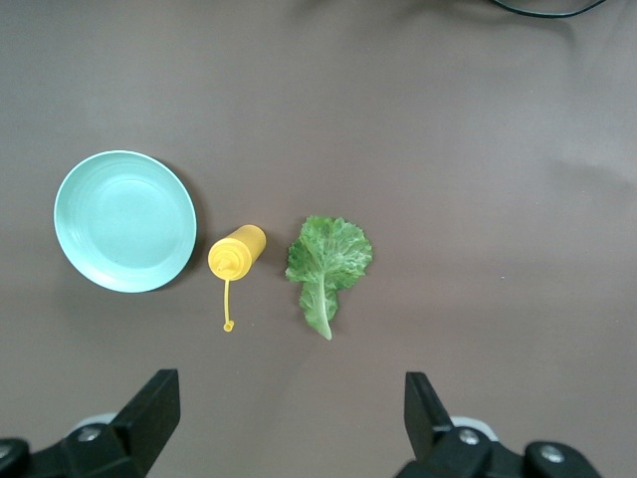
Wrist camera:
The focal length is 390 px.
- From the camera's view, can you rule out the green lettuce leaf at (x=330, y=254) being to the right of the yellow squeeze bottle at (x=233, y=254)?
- No
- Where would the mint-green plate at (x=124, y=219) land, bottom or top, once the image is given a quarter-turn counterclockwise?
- Bottom
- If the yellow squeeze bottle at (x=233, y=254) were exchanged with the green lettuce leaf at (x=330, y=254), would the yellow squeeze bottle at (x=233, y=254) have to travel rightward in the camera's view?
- Yes
